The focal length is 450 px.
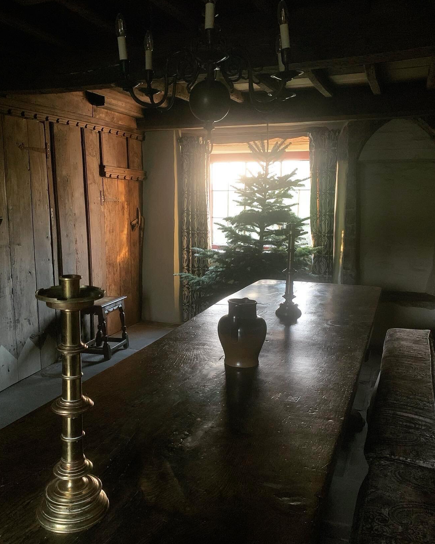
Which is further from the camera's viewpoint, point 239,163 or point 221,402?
point 239,163

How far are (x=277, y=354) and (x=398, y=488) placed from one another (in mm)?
629

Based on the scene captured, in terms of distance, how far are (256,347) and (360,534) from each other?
63 cm

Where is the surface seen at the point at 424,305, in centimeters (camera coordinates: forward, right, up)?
(473, 218, -36)

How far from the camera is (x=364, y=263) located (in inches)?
198

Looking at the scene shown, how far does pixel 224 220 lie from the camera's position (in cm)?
554

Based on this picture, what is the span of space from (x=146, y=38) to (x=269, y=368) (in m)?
1.46

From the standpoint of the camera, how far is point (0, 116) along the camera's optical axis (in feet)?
12.0

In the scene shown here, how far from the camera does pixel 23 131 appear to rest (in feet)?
12.7

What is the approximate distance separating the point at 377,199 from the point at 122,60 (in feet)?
12.1

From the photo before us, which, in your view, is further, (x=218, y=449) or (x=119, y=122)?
(x=119, y=122)

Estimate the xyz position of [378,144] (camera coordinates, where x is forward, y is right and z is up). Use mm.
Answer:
(4815, 1717, 1359)

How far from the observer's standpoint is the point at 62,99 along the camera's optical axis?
14.0 ft

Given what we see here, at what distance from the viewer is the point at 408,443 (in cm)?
169

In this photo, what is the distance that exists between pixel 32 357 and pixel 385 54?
365 cm

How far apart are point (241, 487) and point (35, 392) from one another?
320cm

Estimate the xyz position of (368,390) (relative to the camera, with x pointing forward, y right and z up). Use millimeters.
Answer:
(3685, 1241, -972)

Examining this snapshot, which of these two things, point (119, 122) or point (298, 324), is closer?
point (298, 324)

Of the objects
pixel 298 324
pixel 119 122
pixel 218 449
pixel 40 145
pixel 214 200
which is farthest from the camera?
pixel 214 200

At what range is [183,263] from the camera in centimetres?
579

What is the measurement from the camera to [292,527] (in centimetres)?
83

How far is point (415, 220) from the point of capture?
4.78 meters

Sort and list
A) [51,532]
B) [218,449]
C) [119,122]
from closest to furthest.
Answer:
[51,532]
[218,449]
[119,122]
